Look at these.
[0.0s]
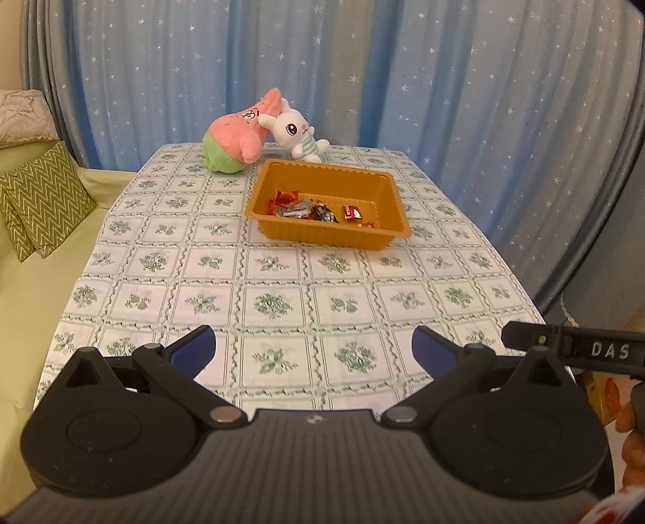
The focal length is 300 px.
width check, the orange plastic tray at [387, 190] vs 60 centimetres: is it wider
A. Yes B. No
B.
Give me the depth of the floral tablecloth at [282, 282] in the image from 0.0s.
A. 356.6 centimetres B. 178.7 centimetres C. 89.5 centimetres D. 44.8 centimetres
D.
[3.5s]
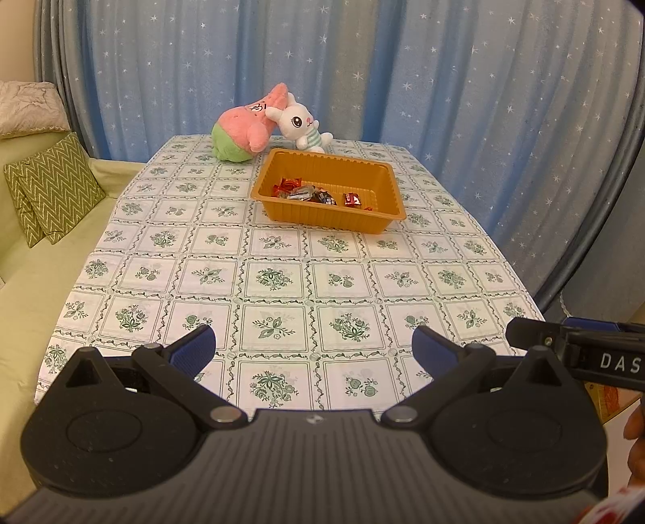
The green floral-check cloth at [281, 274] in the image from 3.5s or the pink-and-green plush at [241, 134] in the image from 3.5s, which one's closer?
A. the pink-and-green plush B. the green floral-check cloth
B.
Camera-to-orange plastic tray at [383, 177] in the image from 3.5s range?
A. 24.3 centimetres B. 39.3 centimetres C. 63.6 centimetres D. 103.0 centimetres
C.
